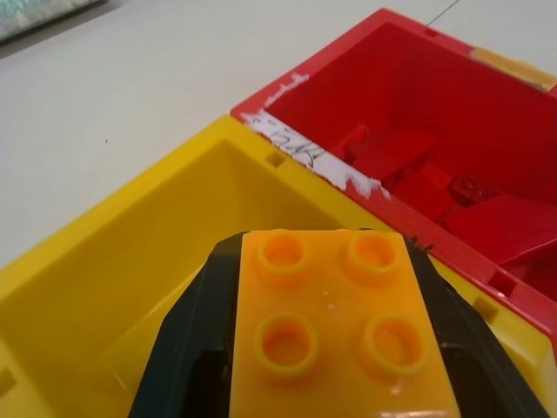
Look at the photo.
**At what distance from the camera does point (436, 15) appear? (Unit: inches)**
~12.7 inches

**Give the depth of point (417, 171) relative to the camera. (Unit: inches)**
~8.1 inches

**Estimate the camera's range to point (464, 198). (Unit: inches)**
~7.5 inches

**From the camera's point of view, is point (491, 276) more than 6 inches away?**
nope

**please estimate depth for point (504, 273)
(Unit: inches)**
~4.0 inches

